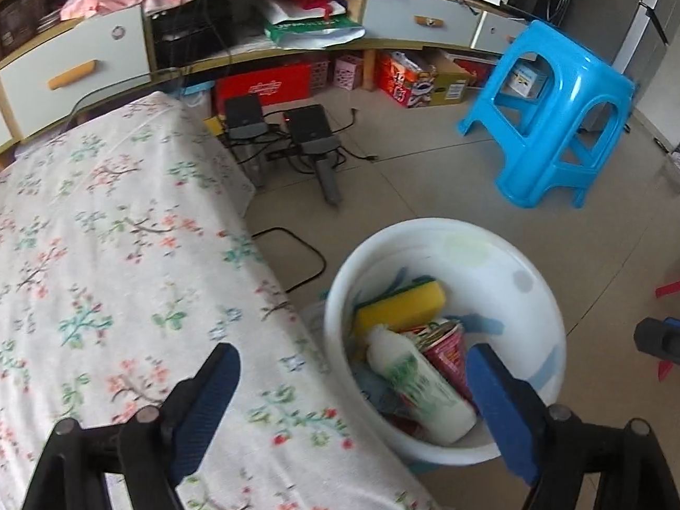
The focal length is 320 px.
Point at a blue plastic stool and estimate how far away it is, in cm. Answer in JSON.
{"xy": [557, 106], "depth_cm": 57.9}
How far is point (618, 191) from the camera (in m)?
0.993
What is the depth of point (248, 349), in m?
0.167
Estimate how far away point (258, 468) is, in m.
0.132
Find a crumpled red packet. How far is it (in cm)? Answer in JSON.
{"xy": [447, 353], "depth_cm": 25.4}
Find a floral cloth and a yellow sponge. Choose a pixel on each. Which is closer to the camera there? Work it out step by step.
Floral cloth: at (102, 248), depth ≈ 18.3 cm
Yellow sponge: at (400, 308), depth ≈ 28.9 cm
Compare the depths: 18.3 < 28.9
Closer: floral cloth
